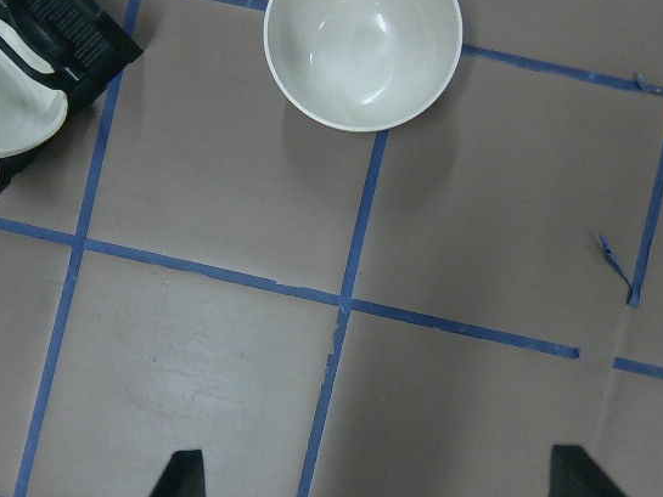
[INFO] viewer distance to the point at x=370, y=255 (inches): 19.4
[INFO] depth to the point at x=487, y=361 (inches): 19.2
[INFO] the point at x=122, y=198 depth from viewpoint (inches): 19.6
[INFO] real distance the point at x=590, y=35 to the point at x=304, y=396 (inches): 15.9
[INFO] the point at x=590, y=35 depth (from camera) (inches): 19.4
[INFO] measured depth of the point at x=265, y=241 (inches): 19.5
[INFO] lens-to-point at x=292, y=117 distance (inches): 19.6
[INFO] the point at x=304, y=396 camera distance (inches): 19.3
